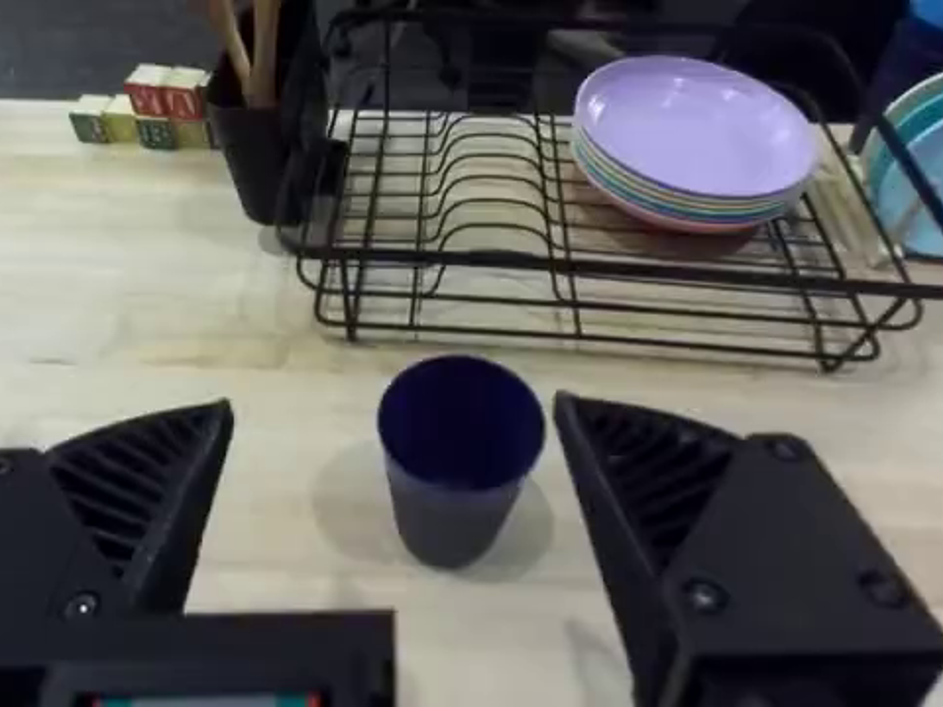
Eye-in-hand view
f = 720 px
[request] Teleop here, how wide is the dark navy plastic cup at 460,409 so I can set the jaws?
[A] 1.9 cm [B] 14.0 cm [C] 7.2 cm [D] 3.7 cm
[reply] C
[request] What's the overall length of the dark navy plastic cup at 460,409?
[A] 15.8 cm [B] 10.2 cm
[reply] B
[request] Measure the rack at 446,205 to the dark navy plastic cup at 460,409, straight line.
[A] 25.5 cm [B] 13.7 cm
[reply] A
